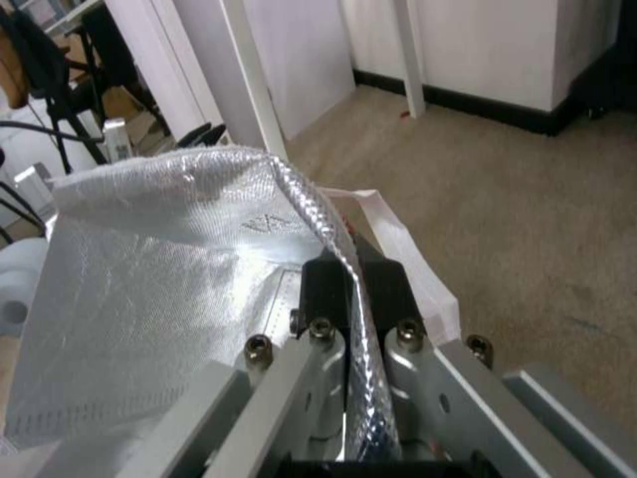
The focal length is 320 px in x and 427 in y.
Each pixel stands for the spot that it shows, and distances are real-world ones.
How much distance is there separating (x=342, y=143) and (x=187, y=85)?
1.966 feet

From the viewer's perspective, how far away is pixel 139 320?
18.4 centimetres

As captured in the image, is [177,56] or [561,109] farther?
[177,56]

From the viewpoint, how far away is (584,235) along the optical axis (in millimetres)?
640

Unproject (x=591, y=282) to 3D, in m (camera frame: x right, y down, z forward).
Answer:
(0.497, 0.060, 0.579)

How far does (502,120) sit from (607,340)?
59.0 centimetres

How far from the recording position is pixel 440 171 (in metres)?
0.931

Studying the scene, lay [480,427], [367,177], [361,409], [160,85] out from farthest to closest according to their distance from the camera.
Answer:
[160,85], [367,177], [361,409], [480,427]

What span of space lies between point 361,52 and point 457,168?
28.84 inches

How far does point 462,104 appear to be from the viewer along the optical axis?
41.48 inches

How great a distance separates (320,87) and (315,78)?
4.0 centimetres

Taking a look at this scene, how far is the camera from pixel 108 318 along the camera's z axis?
181mm

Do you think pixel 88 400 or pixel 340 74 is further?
pixel 340 74

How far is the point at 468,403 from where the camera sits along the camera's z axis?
0.072 meters

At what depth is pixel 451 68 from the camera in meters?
1.036

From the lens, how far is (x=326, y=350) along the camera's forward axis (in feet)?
0.309

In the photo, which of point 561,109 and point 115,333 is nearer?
point 115,333

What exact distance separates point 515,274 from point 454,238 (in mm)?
150

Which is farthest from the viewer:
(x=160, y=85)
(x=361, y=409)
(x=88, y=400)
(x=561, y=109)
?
(x=160, y=85)

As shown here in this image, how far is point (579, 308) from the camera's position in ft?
1.836

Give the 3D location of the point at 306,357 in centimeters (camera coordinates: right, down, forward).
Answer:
(-0.3, 2.2, 8.1)

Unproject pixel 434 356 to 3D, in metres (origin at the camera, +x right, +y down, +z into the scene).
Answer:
(0.030, 0.023, 0.083)

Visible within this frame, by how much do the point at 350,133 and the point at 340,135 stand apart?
1.67 inches
